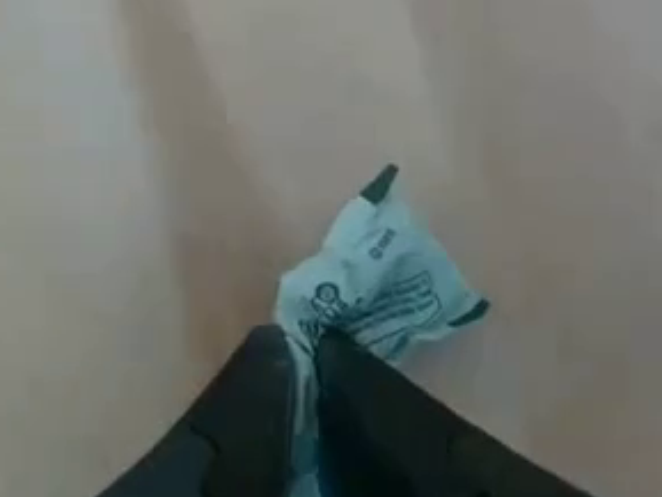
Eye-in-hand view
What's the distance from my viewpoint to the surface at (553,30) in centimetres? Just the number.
12.7
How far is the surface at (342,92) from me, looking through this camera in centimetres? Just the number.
11.9
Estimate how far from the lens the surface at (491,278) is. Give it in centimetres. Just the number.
12.1
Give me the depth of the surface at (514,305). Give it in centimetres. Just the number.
12.2
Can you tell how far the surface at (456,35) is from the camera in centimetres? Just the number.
12.3
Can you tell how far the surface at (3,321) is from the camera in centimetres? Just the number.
10.5
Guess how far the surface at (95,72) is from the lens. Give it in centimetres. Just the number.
11.0
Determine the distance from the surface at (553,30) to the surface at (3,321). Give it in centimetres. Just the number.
9.9
